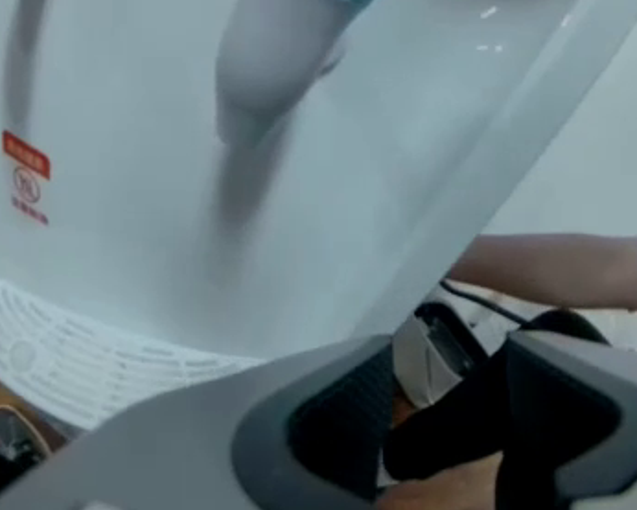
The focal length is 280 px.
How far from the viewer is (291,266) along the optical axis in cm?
14.2

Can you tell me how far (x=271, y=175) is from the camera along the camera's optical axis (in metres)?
0.112

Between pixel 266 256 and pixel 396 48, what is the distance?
10.6 centimetres

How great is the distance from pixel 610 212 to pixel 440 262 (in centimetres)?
89.9

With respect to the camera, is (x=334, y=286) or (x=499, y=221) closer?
(x=334, y=286)

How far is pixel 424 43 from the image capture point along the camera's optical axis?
0.073m

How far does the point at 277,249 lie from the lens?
0.136m

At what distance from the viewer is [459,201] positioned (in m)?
0.084

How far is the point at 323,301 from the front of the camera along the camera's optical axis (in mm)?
153

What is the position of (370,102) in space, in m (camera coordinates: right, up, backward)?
(0.016, 0.054, -0.089)

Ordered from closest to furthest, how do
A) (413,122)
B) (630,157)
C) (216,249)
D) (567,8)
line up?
(567,8) → (413,122) → (216,249) → (630,157)

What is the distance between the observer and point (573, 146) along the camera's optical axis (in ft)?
1.341

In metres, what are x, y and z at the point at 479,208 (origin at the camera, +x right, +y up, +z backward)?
(0.055, 0.015, -0.085)

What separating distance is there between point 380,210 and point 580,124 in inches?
25.14

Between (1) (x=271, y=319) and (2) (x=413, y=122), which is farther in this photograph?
(1) (x=271, y=319)

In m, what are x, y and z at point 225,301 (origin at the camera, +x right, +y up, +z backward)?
(-0.051, -0.025, -0.162)

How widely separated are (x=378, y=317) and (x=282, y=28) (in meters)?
0.117

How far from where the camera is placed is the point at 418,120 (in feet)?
0.296

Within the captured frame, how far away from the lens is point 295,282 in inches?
5.87

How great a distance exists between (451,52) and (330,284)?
11.8cm

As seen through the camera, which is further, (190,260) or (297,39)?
(190,260)

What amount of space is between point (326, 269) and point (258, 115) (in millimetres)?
94

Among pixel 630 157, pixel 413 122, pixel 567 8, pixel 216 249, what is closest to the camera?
pixel 567 8
